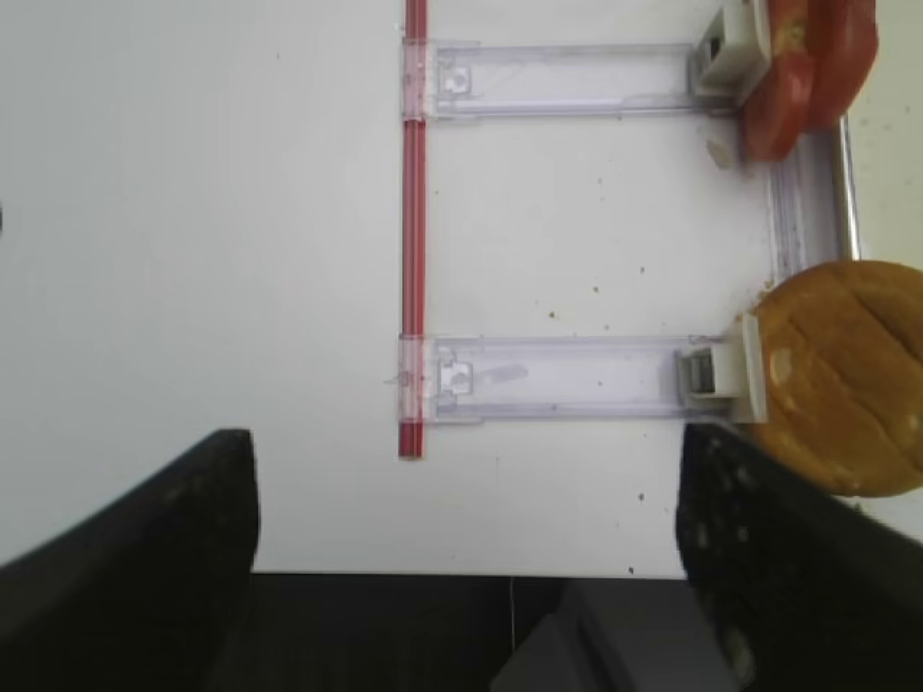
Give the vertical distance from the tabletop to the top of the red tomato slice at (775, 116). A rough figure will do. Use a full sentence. Measured up from the tabletop, the highest point of the red tomato slice at (775, 116) is at 6 cm.
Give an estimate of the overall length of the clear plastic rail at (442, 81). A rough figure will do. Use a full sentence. The actual length of the clear plastic rail at (442, 81) is close to 13 cm.
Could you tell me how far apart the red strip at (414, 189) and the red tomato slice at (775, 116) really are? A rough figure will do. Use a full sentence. The straight-line distance between the red strip at (414, 189) and the red tomato slice at (775, 116) is 15 cm.
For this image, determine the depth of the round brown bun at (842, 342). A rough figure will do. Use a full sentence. The camera depth at the round brown bun at (842, 342) is 26 cm.
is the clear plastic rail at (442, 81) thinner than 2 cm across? No.
